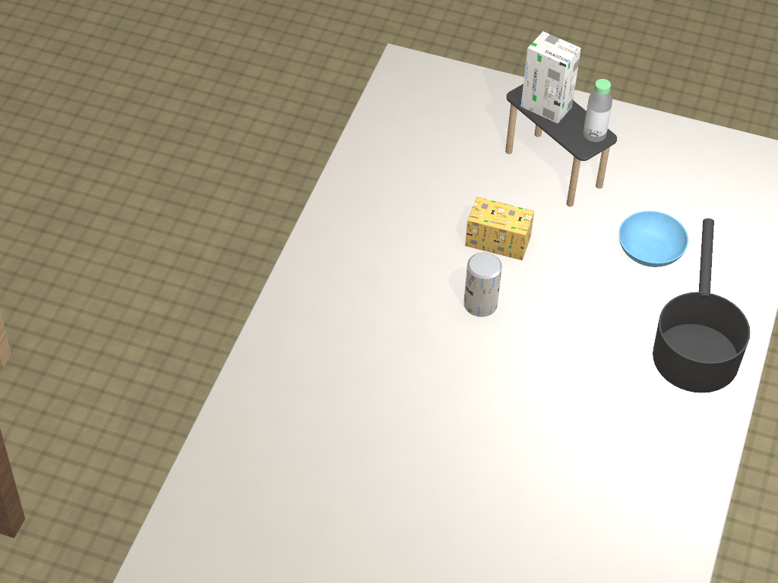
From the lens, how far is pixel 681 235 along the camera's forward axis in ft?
10.83

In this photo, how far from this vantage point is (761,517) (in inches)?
145.10

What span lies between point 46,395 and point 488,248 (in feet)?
3.90

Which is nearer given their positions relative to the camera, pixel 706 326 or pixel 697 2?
pixel 706 326

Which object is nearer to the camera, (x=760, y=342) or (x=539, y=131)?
(x=760, y=342)

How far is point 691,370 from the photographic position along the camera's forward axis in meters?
3.04

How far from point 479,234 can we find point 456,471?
1.756ft

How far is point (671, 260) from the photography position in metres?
3.24

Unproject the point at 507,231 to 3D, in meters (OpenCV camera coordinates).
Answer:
(0.232, -0.119, 3.235)

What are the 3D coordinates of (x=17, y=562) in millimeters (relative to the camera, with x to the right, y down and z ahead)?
(-804, 586, 3568)

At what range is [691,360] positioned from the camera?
3019 millimetres

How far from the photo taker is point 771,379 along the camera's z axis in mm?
3930

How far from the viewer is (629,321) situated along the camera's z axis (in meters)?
3.19

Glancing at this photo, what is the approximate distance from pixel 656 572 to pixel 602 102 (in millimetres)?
931

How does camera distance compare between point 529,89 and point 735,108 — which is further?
point 735,108

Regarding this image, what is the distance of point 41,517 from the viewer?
3.64 metres

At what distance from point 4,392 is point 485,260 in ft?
4.39

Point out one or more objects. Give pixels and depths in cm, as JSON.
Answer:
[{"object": "box", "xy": [499, 228], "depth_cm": 323.6}, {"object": "pot", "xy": [700, 333], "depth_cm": 317.4}]
